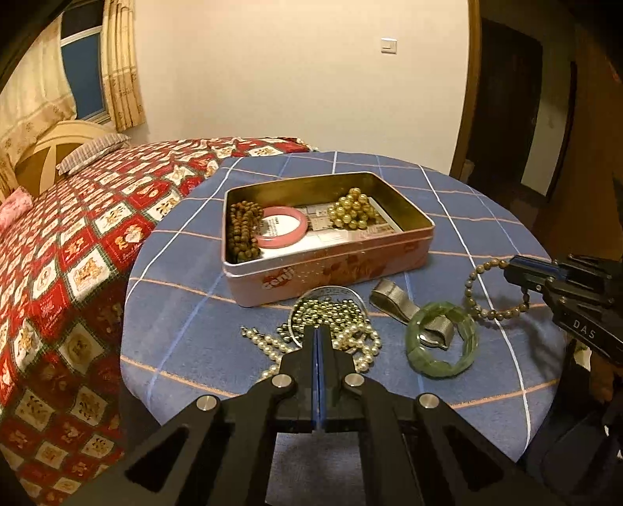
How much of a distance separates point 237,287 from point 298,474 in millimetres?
145

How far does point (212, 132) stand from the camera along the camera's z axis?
1.910 metres

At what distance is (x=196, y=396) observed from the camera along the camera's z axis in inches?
4.94

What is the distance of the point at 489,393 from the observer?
0.120 meters

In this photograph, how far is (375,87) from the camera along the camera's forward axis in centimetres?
113.0

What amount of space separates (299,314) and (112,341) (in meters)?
0.354

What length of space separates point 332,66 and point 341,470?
1.653 meters

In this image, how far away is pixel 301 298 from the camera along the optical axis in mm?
201

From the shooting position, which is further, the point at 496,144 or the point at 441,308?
the point at 496,144

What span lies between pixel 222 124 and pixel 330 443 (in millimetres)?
2249

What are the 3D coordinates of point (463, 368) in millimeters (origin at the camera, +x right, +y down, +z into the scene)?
(112, 82, 136)

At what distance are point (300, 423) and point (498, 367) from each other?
0.177 meters

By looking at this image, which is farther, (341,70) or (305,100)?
(305,100)

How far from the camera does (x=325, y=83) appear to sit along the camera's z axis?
124.5cm

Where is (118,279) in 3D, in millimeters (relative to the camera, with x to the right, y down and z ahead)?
(-296, 34, 280)

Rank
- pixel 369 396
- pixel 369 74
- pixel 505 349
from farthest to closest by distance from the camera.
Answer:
pixel 369 74 → pixel 505 349 → pixel 369 396

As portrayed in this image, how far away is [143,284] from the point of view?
20.9 centimetres

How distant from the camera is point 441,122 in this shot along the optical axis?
42.17 inches

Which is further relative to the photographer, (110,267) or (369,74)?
(369,74)

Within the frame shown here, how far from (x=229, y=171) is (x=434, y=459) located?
1.500 ft

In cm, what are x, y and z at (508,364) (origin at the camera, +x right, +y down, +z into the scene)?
(16.6, 9.0, 13.4)

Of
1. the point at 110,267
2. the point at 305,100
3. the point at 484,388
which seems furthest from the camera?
the point at 305,100

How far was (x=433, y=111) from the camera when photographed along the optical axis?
105.4 centimetres
